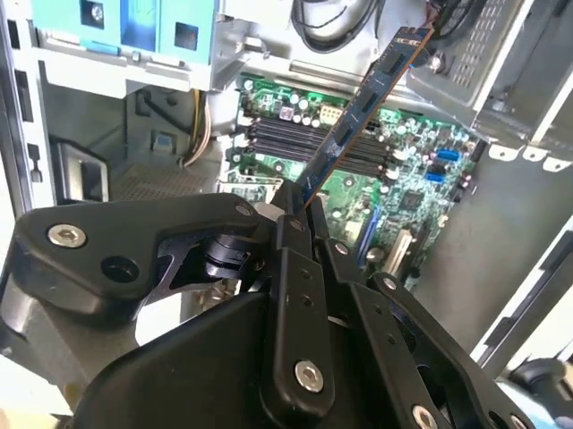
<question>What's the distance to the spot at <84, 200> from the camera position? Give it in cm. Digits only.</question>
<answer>22.6</answer>
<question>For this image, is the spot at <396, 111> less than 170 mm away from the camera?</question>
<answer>no</answer>
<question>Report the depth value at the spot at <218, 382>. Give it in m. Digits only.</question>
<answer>0.061</answer>
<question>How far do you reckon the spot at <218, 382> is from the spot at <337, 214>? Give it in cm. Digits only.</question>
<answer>33.5</answer>
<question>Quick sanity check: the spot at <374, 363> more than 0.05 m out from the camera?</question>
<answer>yes</answer>
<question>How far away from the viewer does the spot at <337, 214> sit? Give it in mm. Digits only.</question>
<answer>388</answer>
